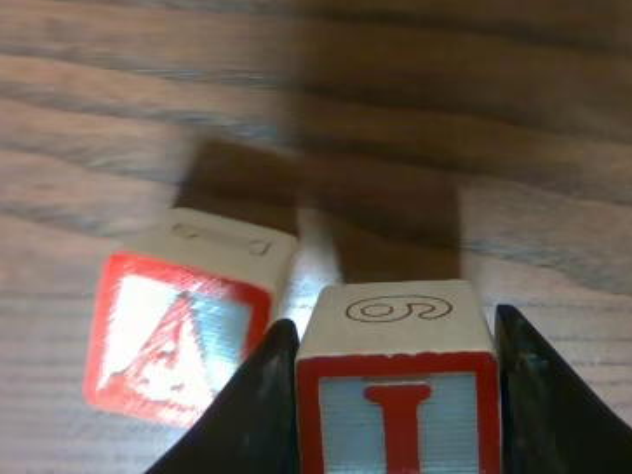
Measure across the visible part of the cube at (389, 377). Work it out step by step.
Actual span ≈ 2.8 cm
Edges: (296, 377), (497, 377)
Span in pixels = 497 - 296 = 201 px
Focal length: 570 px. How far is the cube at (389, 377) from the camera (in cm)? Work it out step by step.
Distance = focal length * actual span / span in pixels = 570 * 2.8 / 201 = 7.9 cm
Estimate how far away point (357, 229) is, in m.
0.125
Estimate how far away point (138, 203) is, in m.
0.124
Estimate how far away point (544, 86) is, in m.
0.121
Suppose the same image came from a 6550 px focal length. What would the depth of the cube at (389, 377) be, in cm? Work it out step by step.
Distance = focal length * actual span / span in pixels = 6550 * 2.8 / 201 = 91.2 cm
